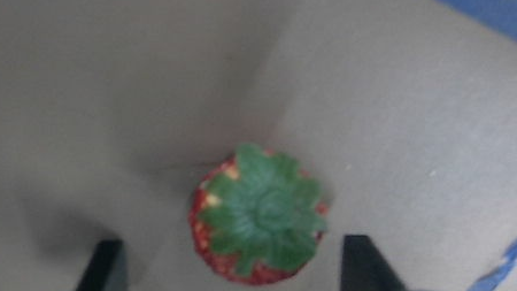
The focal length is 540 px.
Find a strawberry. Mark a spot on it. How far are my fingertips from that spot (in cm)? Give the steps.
Where the fingertips would meet: at (234, 263), depth ≈ 15.9 cm
Strawberry: at (256, 217), depth ≈ 12.0 cm
Forward = object depth − fingertip depth = 12.0 − 15.9 = -3.9 cm
Right of the fingertips ≈ 0.2 cm
Down from the fingertips ≈ -2.0 cm
Total distance = √(forward² + right² + down²) = √((-3.9)² + 0.2² + (-2.0)²) = 4.4 cm
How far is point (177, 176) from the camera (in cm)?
13.7
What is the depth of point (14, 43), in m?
0.112
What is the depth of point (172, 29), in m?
0.116
